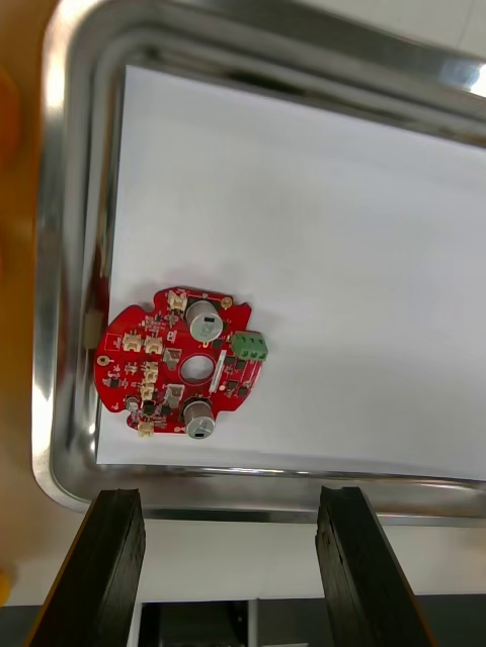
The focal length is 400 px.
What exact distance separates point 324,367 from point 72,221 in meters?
0.158

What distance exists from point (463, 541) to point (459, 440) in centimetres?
12.4

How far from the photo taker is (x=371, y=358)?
0.240 m

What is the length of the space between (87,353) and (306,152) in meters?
0.146

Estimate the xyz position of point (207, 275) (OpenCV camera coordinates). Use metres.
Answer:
(-0.013, -0.020, 0.202)

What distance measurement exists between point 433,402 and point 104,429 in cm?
21.0

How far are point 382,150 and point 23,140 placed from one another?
0.161 metres

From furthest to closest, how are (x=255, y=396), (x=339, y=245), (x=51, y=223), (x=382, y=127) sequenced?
(x=255, y=396), (x=339, y=245), (x=382, y=127), (x=51, y=223)

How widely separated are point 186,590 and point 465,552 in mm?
242

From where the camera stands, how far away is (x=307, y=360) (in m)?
0.234

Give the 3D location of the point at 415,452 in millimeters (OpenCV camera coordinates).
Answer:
(129, 98, 279)

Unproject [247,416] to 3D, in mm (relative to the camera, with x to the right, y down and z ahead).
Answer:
(9, 62, 244)

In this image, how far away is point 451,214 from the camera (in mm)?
209

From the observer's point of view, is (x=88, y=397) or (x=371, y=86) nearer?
(x=371, y=86)

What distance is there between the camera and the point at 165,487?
0.776ft

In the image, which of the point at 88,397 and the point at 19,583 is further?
the point at 19,583

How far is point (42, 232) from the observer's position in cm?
16.2

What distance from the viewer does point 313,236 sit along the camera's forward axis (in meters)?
0.203

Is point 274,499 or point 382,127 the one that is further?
point 274,499

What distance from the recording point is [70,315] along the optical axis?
0.186m

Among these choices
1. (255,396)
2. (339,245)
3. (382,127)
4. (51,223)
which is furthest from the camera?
(255,396)

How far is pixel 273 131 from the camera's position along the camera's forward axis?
0.588ft

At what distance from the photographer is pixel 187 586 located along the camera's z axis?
12.09 inches
